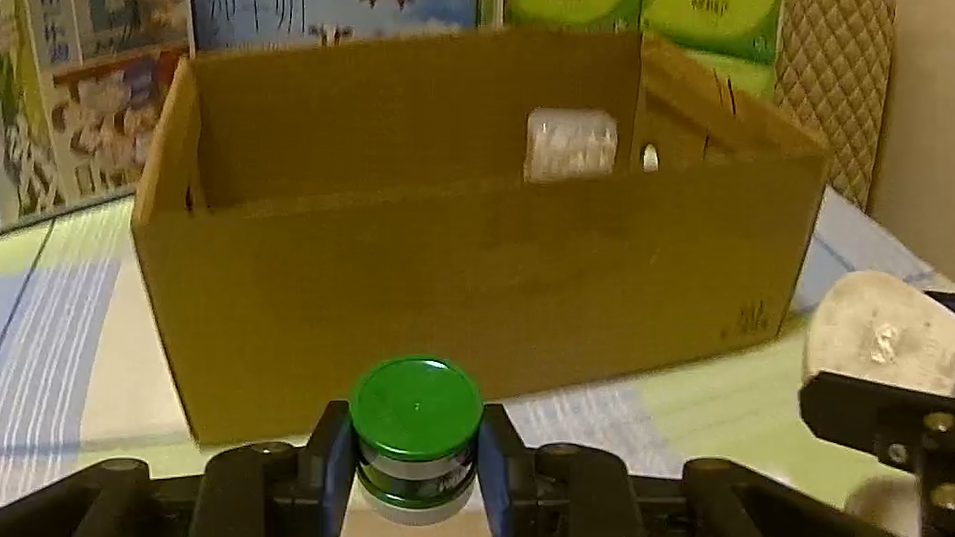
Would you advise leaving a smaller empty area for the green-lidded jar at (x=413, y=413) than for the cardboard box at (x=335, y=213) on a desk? yes
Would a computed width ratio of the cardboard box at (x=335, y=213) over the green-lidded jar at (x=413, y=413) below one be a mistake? yes
